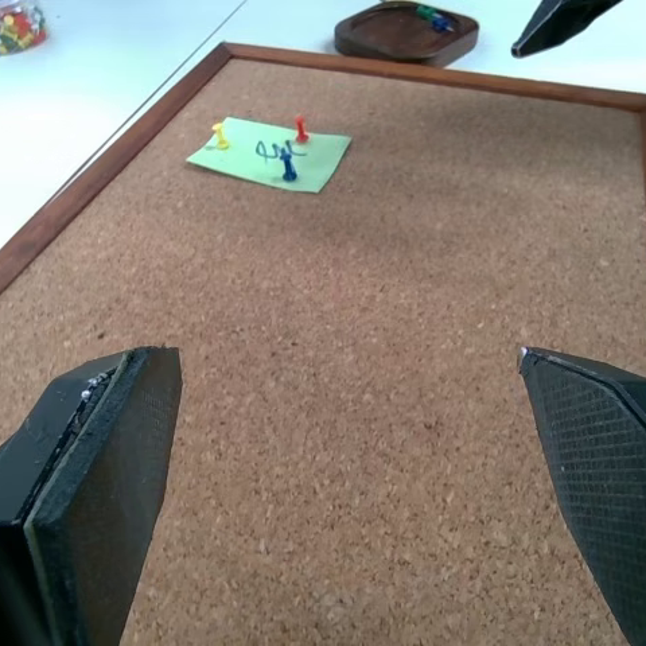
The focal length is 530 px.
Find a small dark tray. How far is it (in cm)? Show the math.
Position in the image: (389, 32)
Edges: (338, 25), (476, 38)
Size in the image = sqrt((476 - 338)^2 + (38 - 25)^2) = 139 px
Physical size: about 10.1 cm
Distance = focal length * physical size / size in the image = 530 * 10.1 / 139 = 38.5 cm
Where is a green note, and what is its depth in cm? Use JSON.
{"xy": [252, 158], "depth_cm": 29.3}
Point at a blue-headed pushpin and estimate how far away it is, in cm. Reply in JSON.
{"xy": [290, 175], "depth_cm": 27.7}
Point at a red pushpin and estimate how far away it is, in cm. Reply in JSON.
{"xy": [302, 137], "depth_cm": 30.1}
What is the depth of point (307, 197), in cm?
26.8
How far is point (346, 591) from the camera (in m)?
0.148
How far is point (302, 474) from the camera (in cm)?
17.3
